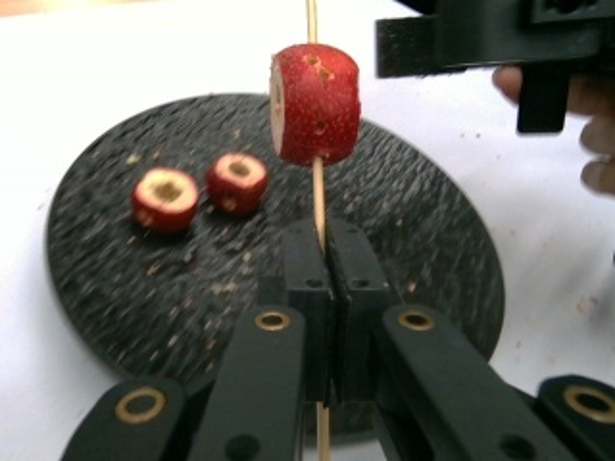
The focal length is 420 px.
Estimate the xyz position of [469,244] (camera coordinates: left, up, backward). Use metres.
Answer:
(-0.082, -0.007, -0.217)

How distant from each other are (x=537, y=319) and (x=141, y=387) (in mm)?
214

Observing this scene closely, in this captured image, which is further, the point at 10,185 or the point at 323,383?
the point at 10,185

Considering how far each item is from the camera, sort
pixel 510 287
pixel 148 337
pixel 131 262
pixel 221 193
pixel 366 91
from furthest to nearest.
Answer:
1. pixel 366 91
2. pixel 510 287
3. pixel 221 193
4. pixel 131 262
5. pixel 148 337

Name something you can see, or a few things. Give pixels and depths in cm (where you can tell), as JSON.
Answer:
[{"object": "dark plate", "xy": [110, 289], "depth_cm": 15.5}, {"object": "thin wooden skewer", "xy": [316, 196]}]

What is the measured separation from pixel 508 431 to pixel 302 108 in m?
0.07

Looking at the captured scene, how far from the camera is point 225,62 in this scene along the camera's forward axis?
33.4cm

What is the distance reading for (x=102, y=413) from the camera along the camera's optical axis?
0.175 ft

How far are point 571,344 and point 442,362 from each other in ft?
0.63

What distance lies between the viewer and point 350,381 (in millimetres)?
80

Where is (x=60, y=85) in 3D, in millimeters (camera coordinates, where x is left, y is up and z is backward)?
(165, 97, -266)

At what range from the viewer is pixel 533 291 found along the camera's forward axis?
0.23 metres

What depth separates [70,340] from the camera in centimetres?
15.5

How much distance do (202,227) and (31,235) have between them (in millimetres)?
79

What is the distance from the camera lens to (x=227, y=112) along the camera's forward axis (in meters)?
0.25

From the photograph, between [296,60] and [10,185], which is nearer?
[296,60]

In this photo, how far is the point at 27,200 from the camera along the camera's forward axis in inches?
7.71

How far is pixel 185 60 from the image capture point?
0.32 meters
